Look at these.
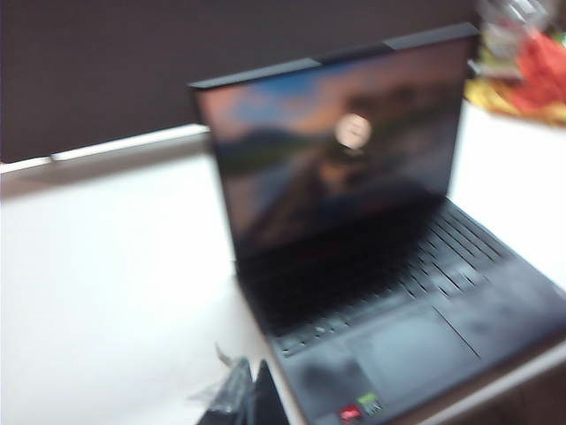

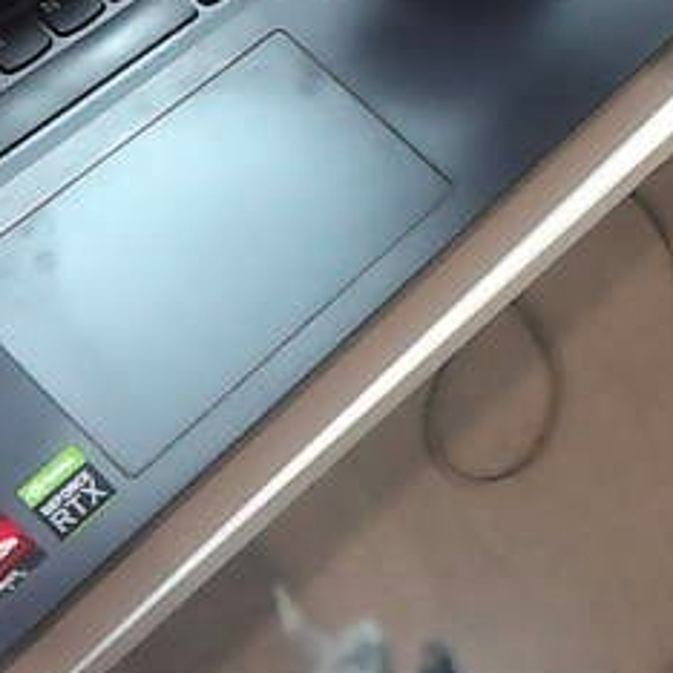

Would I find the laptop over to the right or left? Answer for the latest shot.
left
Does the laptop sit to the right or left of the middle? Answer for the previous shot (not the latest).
right
